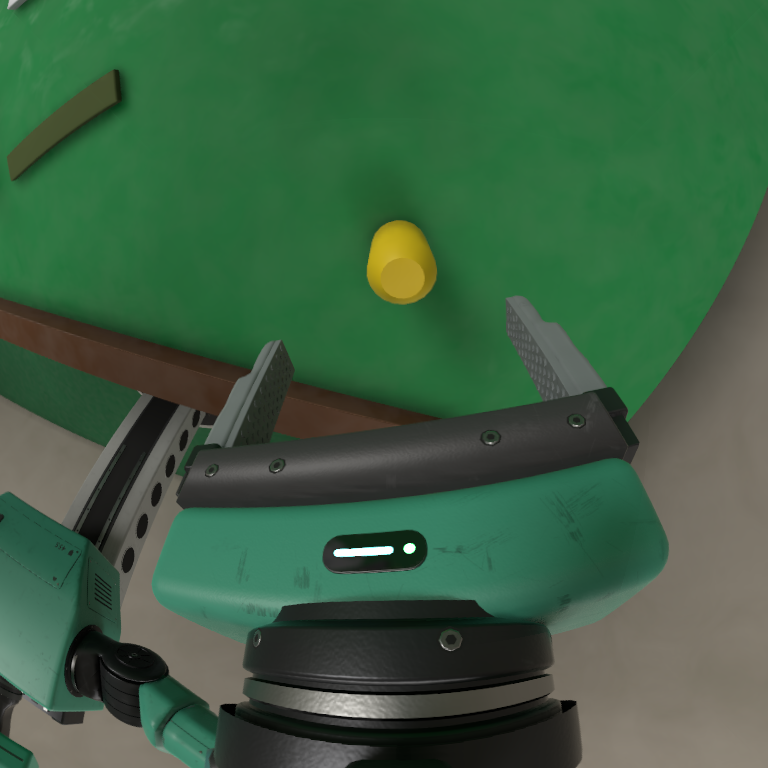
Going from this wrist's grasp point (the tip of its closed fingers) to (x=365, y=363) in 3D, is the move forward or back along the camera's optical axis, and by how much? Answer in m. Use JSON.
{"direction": "forward", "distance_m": 0.131}

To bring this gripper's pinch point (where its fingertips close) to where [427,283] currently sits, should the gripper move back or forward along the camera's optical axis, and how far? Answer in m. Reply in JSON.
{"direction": "forward", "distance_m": 0.019}

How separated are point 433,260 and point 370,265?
35 mm

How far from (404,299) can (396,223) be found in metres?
0.064

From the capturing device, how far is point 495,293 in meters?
0.251

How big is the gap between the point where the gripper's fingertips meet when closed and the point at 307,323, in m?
0.130

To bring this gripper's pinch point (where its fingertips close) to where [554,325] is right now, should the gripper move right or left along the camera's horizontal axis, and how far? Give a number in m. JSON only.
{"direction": "right", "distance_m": 0.063}

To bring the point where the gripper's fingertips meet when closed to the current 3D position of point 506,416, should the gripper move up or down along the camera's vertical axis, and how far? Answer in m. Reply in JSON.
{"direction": "down", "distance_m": 0.032}

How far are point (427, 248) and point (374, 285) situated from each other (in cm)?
3.7

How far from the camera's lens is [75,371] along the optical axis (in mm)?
1266

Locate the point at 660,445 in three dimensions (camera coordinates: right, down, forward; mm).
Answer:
(1201, 267, 1113)

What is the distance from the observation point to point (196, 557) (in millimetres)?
59

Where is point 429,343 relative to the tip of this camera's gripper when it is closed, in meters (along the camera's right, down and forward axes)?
(0.033, -0.010, 0.118)

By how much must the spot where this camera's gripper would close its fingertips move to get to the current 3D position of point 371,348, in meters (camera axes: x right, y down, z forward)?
(-0.015, -0.006, 0.122)

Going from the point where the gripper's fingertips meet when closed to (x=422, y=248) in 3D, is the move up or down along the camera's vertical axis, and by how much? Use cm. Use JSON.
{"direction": "up", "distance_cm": 5.0}

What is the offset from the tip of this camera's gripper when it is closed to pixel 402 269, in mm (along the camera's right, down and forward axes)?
(5, -37, 11)

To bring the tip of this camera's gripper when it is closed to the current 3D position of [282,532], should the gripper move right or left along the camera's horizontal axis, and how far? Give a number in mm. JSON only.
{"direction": "left", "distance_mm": 25}

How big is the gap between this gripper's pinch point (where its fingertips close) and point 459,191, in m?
0.125

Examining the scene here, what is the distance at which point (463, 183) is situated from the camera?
0.656 feet

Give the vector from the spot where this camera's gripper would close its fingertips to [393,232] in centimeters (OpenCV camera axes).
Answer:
(0.1, -6.6, 2.6)
